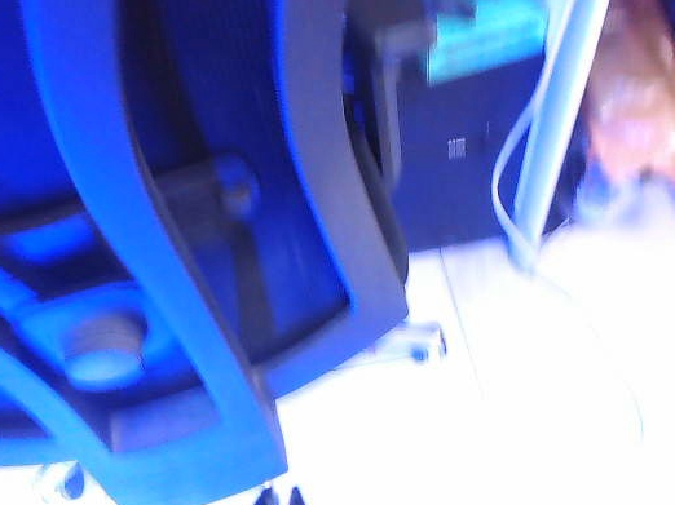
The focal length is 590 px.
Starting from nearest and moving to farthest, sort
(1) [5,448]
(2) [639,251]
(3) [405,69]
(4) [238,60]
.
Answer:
1. (4) [238,60]
2. (1) [5,448]
3. (3) [405,69]
4. (2) [639,251]

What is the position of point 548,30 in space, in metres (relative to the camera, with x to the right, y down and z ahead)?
(0.262, -0.275, 0.736)

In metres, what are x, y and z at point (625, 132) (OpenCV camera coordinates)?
(0.421, -0.176, 0.865)

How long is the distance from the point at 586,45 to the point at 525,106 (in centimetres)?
14.6

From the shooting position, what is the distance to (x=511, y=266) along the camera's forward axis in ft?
3.511

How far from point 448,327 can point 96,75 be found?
87.3 cm

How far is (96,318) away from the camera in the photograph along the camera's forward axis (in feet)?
1.258

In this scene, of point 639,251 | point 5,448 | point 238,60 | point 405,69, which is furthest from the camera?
point 639,251

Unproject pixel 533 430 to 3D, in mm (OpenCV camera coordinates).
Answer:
(302, 275, 903)

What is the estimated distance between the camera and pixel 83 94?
0.701 feet

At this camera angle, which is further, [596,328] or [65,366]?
[596,328]

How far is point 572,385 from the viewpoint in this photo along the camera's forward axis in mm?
937

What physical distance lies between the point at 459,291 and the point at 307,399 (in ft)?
1.088

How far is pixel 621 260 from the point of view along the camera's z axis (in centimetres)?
105.2

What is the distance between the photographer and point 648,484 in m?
0.840

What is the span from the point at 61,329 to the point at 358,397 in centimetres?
64.6

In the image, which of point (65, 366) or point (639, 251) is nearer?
point (65, 366)

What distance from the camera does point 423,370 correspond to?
977 millimetres

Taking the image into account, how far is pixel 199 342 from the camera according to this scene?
1.331 feet

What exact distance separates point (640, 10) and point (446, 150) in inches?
16.29

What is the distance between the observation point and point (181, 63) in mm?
330

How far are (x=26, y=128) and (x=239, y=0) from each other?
132mm

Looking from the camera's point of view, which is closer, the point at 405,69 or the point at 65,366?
the point at 65,366
